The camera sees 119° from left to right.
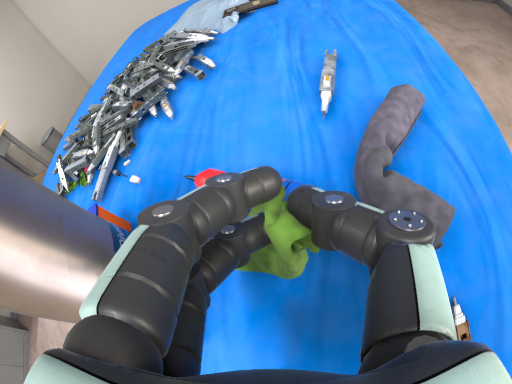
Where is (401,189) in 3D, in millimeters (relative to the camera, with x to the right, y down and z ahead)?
(113, -2, 169)

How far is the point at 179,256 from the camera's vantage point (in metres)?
0.075

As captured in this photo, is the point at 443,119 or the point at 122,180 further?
the point at 122,180

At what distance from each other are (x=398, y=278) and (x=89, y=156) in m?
0.544

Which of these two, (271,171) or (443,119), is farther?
(443,119)

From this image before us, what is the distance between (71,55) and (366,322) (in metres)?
3.822

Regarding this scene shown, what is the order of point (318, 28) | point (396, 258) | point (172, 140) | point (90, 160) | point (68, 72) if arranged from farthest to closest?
1. point (68, 72)
2. point (90, 160)
3. point (318, 28)
4. point (172, 140)
5. point (396, 258)

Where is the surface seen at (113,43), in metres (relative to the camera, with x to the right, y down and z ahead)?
(-1.731, -1.804, 2.262)

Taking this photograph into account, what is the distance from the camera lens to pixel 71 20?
1.833 meters

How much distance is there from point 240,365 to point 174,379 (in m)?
0.204

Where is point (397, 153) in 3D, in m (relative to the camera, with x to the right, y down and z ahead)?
(0.152, -0.041, 0.233)

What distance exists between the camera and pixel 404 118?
0.212 meters

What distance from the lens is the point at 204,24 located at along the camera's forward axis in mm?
564

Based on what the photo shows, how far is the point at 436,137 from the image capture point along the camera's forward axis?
0.732 feet

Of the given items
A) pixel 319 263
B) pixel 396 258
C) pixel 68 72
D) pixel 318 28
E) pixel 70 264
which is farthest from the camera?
pixel 68 72

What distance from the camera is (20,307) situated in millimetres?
78

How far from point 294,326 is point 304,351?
0.025m

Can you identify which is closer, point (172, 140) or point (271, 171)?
point (271, 171)

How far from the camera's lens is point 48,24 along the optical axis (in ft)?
5.803

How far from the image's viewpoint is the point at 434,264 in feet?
0.212

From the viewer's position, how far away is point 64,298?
99 mm

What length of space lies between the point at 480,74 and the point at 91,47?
389.7 cm

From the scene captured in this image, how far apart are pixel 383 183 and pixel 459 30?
2.287 metres
